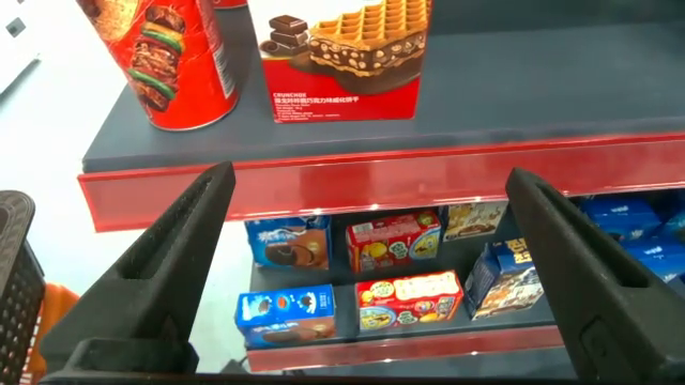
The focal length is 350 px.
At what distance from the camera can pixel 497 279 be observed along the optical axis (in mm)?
464

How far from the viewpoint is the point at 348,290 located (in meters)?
0.59

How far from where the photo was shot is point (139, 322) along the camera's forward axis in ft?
0.23

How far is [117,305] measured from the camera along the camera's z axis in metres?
0.07

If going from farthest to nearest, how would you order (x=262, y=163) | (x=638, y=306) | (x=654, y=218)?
(x=654, y=218) > (x=262, y=163) > (x=638, y=306)

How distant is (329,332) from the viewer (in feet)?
1.71

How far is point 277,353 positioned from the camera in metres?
0.54

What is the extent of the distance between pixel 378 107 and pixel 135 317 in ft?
0.65

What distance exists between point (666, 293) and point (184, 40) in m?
0.24

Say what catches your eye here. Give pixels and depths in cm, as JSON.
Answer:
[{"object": "wafer box", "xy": [343, 59], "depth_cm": 21.0}, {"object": "red chips can", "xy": [171, 59], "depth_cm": 21.4}]

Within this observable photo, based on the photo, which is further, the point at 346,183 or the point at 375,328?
the point at 375,328

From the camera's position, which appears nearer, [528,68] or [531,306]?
[528,68]

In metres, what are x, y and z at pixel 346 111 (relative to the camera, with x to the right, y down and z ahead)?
(0.003, -0.058, 0.240)

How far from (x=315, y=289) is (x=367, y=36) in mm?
385

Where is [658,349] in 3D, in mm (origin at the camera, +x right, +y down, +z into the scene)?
(59, 28, 65)

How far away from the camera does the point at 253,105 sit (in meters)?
0.26

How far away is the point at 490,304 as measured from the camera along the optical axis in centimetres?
51.5

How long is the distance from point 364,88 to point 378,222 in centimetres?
36.7
